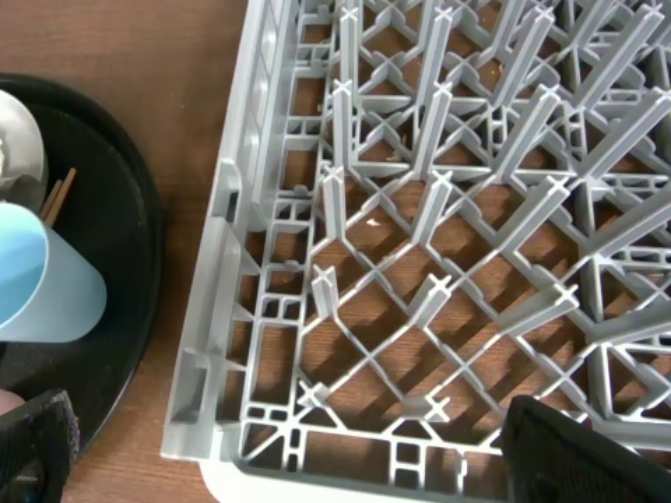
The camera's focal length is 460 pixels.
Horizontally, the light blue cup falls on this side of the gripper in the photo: left
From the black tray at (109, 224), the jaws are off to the right as seen in the photo.
